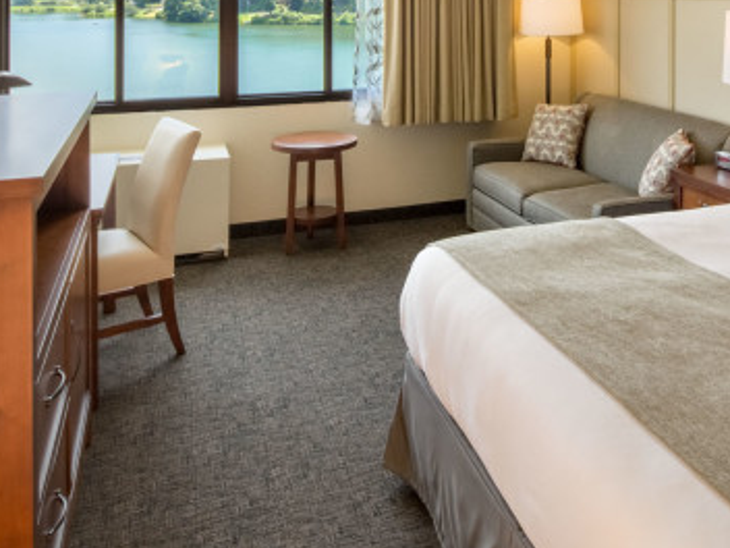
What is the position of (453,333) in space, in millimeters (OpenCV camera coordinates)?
(221, 145, 2242)

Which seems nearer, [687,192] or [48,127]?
[48,127]

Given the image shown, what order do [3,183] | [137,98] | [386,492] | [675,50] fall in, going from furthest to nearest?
1. [137,98]
2. [675,50]
3. [386,492]
4. [3,183]

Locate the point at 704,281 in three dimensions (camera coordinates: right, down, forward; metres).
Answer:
(0.90, 0.02, 2.30)

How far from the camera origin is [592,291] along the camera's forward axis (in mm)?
2248

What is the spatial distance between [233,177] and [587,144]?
2.22 meters

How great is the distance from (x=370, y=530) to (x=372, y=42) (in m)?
3.88

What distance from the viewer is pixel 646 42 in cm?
524

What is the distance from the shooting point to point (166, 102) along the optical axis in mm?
5752

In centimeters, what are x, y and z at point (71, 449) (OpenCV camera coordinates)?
(-77, 47, 266)

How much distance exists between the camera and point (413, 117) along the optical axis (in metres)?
5.88

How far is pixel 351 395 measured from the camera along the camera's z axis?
3576 millimetres

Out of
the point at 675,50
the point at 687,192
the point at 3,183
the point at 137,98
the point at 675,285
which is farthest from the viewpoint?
the point at 137,98

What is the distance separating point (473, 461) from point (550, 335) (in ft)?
1.22

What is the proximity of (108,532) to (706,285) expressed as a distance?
5.91 ft

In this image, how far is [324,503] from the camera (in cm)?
280

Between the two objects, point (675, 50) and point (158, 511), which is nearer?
point (158, 511)

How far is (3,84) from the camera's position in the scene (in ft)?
12.9

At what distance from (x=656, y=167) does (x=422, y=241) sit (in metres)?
1.74

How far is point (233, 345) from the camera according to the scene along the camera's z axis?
4.20 meters

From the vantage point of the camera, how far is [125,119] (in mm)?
5694

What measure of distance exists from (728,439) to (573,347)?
18.9 inches

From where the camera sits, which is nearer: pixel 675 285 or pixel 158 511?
pixel 675 285
